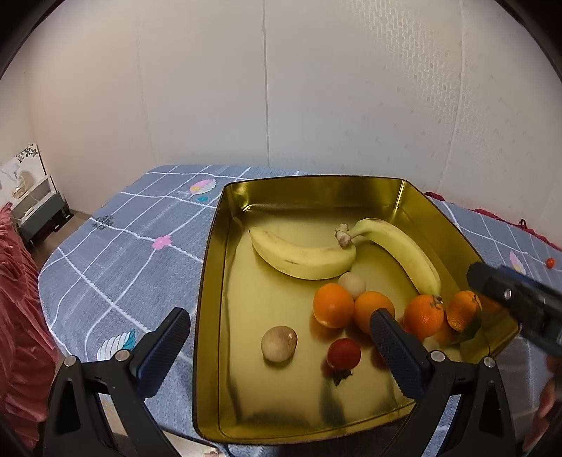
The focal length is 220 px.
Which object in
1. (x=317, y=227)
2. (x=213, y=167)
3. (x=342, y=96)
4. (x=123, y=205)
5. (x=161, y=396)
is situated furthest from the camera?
(x=213, y=167)

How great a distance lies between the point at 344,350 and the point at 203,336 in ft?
0.33

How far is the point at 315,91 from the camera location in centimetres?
33.3

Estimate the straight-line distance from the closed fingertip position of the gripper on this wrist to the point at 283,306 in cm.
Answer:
6.5

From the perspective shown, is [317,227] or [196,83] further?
[196,83]

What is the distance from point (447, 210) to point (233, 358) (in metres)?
0.42

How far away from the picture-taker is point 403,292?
7.66 inches

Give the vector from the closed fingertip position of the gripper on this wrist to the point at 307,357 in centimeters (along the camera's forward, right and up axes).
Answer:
(2.4, 2.3, -5.5)

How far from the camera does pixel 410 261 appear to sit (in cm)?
19.4

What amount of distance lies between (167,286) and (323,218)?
21.5 cm

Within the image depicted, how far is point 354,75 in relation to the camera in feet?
0.94

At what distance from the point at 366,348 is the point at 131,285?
25.3cm

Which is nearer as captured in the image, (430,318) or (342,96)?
(430,318)

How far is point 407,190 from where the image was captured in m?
0.28

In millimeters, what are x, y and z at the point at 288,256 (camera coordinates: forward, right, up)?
(206, 9, -11)

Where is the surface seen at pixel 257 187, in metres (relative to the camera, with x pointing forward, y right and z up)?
(0.282, -0.028, 0.078)

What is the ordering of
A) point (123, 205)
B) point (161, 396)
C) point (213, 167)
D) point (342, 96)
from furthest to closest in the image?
point (213, 167) → point (123, 205) → point (342, 96) → point (161, 396)

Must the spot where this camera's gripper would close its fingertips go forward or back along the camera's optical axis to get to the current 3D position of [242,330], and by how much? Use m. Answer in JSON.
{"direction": "forward", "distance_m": 0.043}

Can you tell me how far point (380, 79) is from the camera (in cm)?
27.5

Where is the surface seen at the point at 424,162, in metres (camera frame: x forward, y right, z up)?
(0.343, 0.299, 0.171)

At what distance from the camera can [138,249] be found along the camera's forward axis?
25.1 cm

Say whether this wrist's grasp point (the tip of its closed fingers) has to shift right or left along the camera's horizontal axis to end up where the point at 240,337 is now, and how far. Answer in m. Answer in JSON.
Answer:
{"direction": "left", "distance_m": 0.032}

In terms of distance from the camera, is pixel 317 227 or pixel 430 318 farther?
pixel 317 227

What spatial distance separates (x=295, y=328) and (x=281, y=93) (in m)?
0.42

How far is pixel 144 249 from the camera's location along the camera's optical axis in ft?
0.82

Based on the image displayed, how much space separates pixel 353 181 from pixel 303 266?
6.31 inches

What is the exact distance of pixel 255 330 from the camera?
6.84 inches
